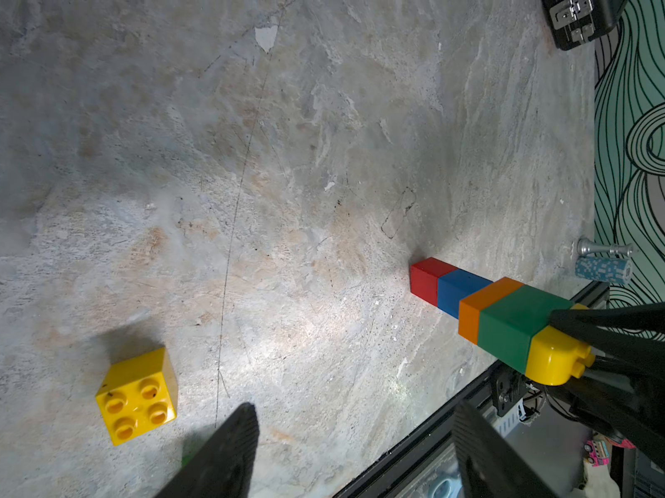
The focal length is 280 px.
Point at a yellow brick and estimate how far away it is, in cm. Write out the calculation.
Pixel: (136, 395)
Edges: (126, 360), (152, 429)
Size in the image = √((152 - 126)² + (429 - 360)²) = 74 px
Actual size ≈ 4.6 cm
Distance = focal length × actual size / size in the image = 280 × 4.6 / 74 = 17.4 cm
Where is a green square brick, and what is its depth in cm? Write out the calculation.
Pixel: (513, 318)
Edges: (493, 355), (539, 289)
Size in the image = √((539 - 493)² + (355 - 289)²) = 80 px
Actual size ≈ 6.5 cm
Distance = focal length × actual size / size in the image = 280 × 6.5 / 80 = 22.8 cm
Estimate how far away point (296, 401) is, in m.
0.259
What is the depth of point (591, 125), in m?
0.500
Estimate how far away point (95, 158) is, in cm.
17.2
